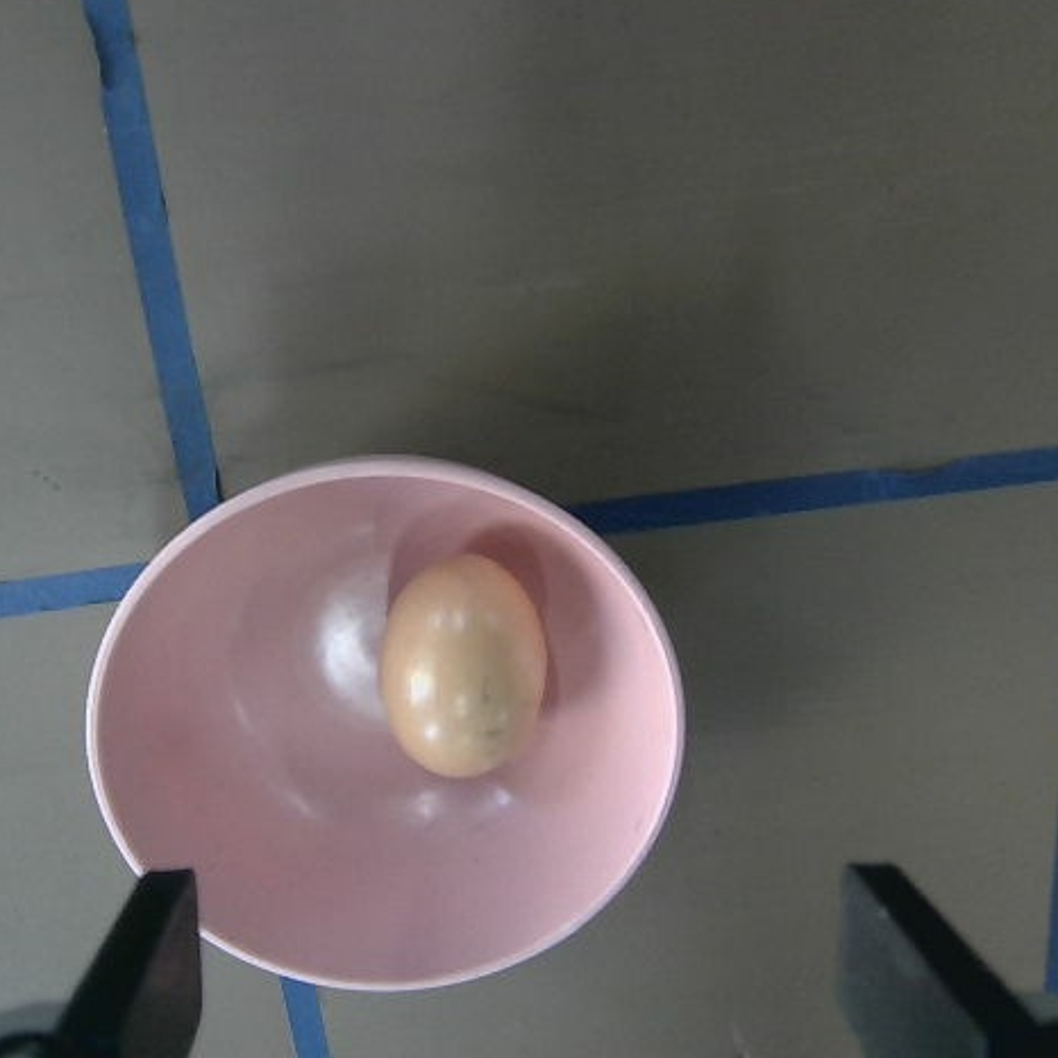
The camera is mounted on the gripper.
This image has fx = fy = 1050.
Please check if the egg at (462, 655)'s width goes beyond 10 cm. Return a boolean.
False
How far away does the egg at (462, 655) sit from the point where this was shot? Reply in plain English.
The estimated depth of the egg at (462, 655) from the camera is 25.5 cm.
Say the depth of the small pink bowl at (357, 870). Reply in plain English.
The range from the camera to the small pink bowl at (357, 870) is 27.5 cm.
